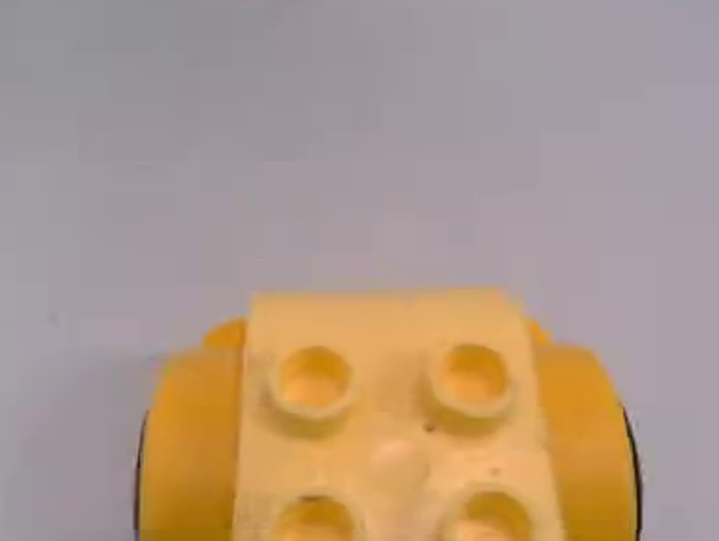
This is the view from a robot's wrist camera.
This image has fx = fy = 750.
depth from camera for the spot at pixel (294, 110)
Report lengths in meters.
0.165 m
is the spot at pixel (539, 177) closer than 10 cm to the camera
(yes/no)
no
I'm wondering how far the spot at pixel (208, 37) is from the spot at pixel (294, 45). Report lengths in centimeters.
2.0 cm
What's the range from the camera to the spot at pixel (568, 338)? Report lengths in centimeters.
13.1 cm
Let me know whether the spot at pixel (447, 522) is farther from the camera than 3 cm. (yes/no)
yes
